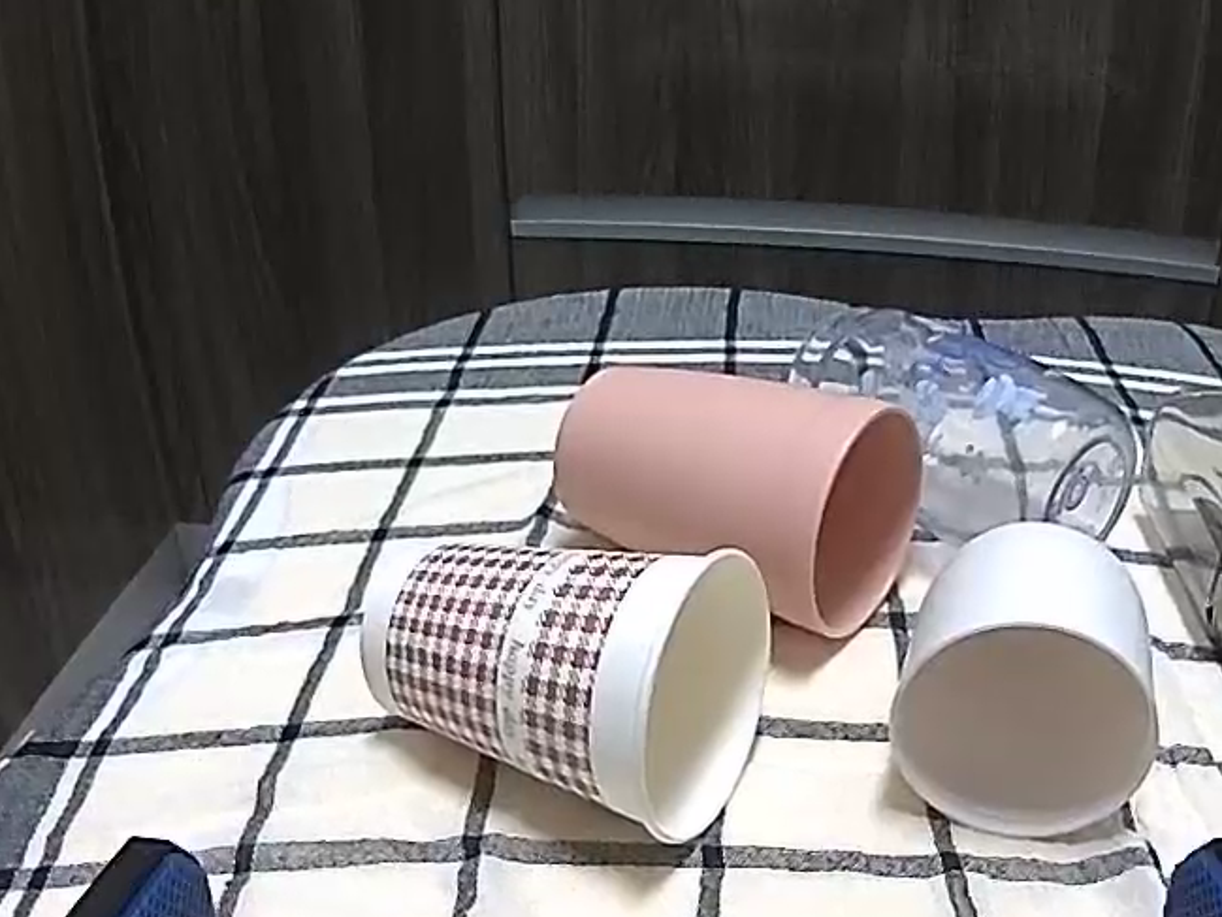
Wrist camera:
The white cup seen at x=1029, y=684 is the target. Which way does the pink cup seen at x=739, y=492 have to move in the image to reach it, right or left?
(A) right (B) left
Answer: (A) right
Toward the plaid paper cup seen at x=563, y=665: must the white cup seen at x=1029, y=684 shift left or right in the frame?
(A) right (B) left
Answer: (B) left
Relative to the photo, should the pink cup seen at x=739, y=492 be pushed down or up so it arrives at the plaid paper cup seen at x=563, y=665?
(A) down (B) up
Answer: (A) down
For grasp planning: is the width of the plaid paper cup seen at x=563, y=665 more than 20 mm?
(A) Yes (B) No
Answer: (A) Yes
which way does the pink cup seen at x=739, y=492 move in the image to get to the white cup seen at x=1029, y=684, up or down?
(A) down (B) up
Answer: (A) down
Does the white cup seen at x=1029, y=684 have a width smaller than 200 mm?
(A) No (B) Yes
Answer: (B) Yes
